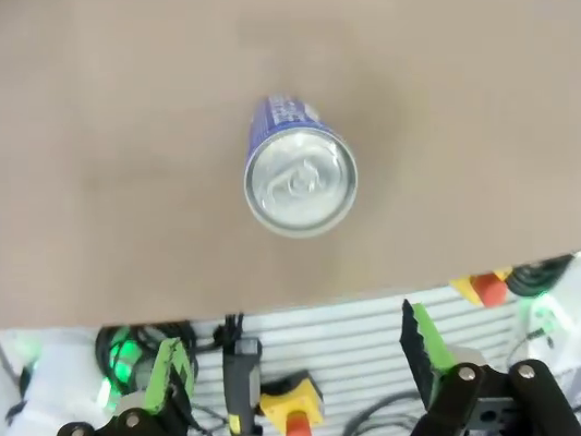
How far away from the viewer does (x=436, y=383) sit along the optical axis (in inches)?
3.83

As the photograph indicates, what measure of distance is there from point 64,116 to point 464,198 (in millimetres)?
352

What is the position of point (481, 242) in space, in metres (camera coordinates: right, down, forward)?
(0.187, 0.024, 0.356)

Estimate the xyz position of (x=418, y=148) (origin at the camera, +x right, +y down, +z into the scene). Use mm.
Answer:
(106, -57, 314)

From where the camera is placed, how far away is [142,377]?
1.671 ft

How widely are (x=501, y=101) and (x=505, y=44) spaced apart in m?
0.052

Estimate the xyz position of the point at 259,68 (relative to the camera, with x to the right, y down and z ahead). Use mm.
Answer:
(-22, -112, 280)

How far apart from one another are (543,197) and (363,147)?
0.203 metres

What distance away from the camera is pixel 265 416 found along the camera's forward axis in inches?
23.48

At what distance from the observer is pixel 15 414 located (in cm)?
38.5

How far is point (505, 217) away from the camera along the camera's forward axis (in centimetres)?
34.7

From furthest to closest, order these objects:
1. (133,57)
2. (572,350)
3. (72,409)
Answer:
(572,350) → (72,409) → (133,57)

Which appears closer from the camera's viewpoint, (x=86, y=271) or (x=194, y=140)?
(x=194, y=140)

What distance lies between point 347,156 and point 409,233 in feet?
0.623

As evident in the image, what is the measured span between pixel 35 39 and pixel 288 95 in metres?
0.214

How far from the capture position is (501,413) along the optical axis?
3.39 inches

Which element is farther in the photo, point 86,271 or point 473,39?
point 86,271

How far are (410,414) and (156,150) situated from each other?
2.066ft

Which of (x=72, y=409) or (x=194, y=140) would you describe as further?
(x=72, y=409)

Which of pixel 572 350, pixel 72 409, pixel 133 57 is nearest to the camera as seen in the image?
pixel 133 57

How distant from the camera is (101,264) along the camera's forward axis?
33.2 centimetres

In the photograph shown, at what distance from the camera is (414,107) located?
300 millimetres

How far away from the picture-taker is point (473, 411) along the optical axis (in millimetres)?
88
